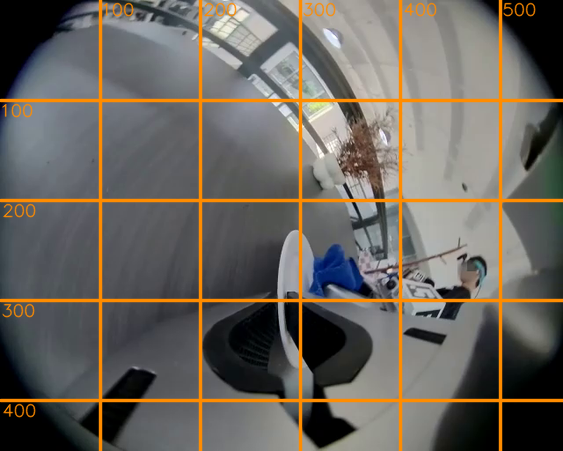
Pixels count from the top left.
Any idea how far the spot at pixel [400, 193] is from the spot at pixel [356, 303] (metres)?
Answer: 5.23 metres
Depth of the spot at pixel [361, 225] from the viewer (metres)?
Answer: 1.15 metres
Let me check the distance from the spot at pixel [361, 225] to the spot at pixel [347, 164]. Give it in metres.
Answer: 1.01 metres
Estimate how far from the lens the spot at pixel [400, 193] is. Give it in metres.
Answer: 3.46 metres
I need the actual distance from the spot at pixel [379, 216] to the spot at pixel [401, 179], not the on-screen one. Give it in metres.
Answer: 4.04 metres
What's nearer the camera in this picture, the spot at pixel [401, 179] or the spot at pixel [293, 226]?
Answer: the spot at pixel [293, 226]
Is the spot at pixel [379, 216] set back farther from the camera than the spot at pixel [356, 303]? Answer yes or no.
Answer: yes
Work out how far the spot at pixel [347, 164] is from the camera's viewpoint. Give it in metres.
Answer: 0.32 metres
